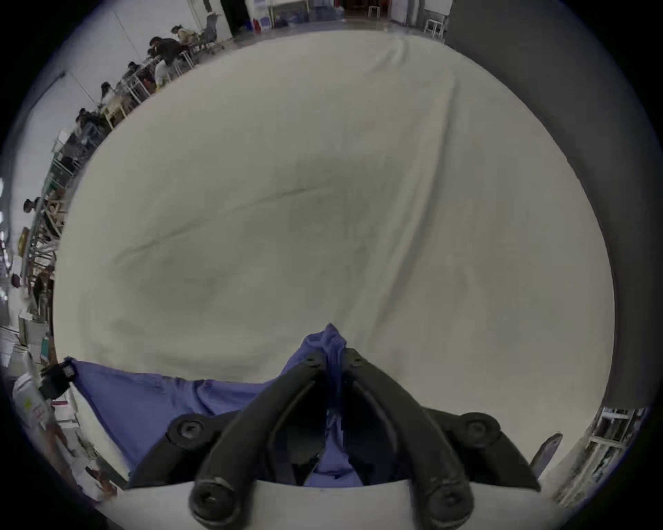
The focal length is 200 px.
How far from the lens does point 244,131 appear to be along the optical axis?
232 millimetres

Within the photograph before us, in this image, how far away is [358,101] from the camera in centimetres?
22.4

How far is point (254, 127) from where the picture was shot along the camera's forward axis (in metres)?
0.232

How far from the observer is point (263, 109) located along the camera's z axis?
0.762 ft

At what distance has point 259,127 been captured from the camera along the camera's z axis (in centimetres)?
23.2

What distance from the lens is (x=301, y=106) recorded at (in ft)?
0.755

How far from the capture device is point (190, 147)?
23.0 cm

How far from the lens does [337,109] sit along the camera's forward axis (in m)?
0.228
